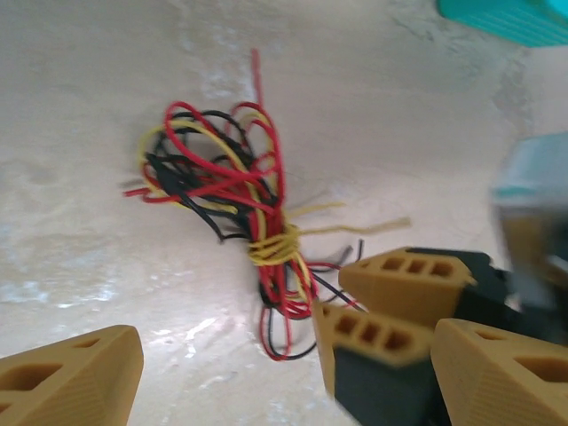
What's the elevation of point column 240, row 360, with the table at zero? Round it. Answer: about 0cm
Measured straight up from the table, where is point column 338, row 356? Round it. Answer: about 13cm
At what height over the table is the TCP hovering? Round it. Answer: about 15cm
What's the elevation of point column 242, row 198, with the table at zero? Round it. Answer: about 3cm
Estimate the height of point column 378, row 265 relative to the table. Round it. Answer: about 11cm
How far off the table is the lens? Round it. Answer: about 23cm
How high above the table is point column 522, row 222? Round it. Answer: about 19cm
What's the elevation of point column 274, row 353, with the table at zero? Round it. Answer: about 0cm
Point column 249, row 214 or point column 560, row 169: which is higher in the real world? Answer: point column 560, row 169
